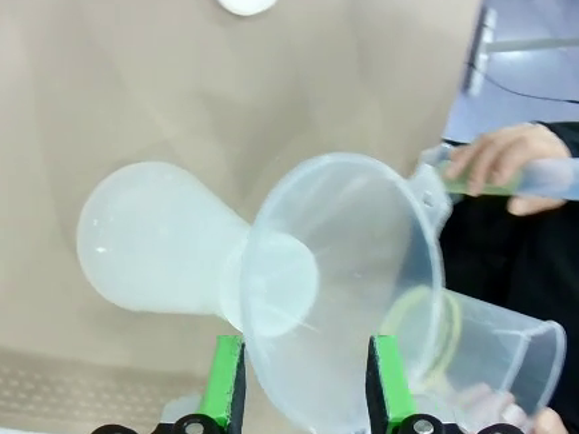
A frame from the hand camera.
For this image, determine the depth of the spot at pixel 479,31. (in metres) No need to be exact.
2.15 metres.
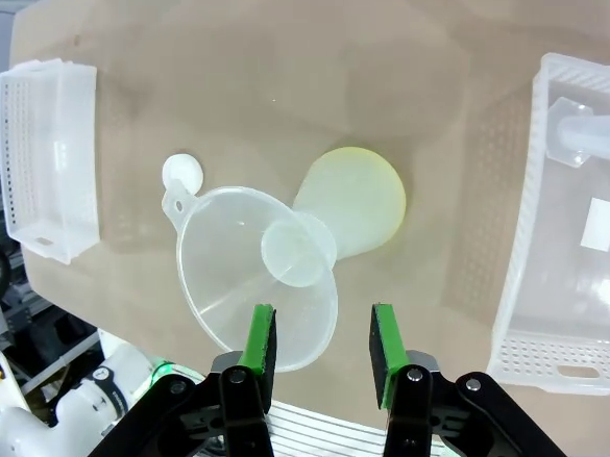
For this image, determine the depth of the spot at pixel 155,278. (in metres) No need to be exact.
0.50 metres.
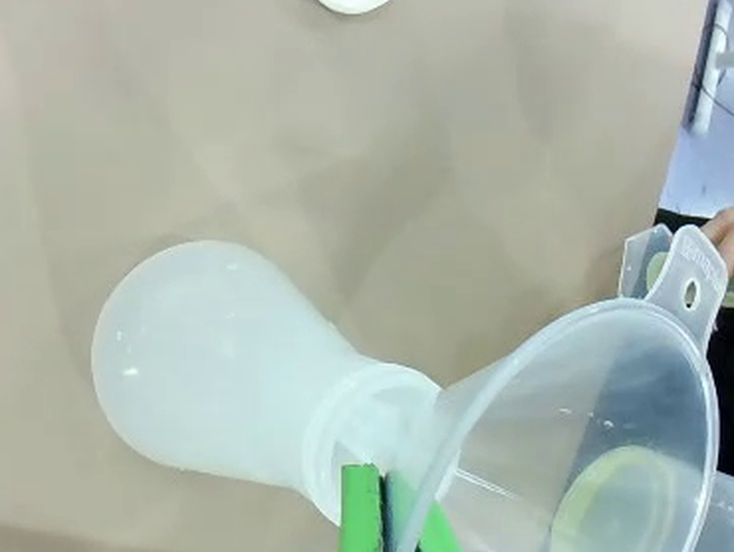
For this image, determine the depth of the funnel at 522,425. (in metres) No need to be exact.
0.17 metres.
